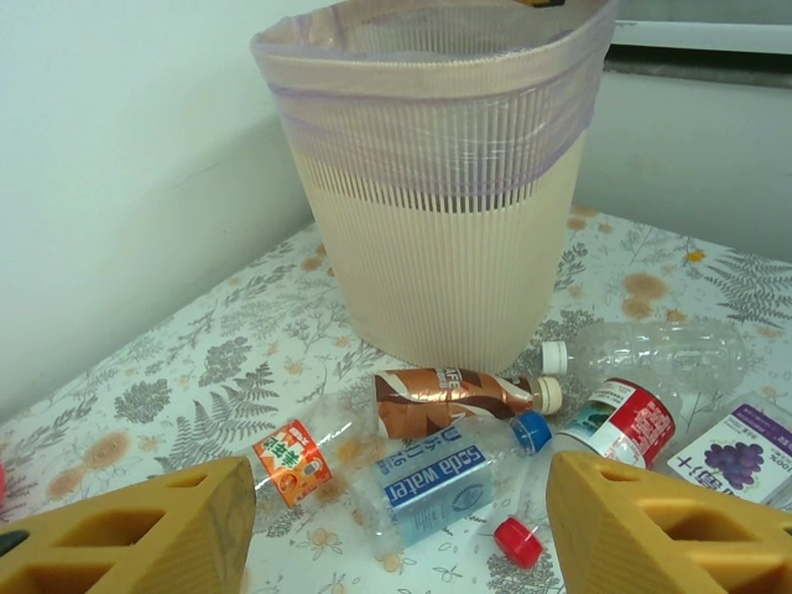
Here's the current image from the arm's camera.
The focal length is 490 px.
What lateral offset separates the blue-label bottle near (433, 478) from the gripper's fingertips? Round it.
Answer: Right: 3 centimeters.
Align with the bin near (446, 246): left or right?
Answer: Right.
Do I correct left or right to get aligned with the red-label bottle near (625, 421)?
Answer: Right.
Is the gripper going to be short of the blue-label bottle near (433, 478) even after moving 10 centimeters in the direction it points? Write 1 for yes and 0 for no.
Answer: 1
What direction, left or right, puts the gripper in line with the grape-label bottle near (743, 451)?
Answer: Right.
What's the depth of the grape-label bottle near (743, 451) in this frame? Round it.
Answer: 35 centimeters.
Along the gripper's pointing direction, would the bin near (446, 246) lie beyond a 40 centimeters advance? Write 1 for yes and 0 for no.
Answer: 0
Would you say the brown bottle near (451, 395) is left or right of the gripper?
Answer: Right.
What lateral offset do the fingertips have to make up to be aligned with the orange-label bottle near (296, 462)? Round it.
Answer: Left: 8 centimeters.
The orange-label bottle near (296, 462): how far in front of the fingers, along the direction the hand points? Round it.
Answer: 21 centimeters.
